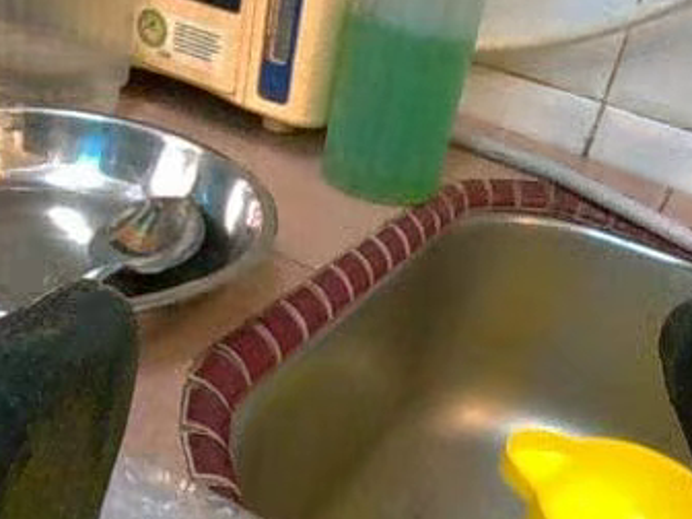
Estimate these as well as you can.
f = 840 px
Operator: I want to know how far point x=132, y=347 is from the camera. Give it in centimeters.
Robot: 9.4 centimeters
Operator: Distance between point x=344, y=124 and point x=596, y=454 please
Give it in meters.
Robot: 0.213 meters
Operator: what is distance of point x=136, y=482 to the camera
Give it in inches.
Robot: 7.2 inches
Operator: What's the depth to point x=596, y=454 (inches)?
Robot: 16.7 inches
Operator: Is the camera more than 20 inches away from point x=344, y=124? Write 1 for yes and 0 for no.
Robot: 0
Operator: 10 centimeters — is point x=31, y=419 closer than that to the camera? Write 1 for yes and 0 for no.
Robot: 1
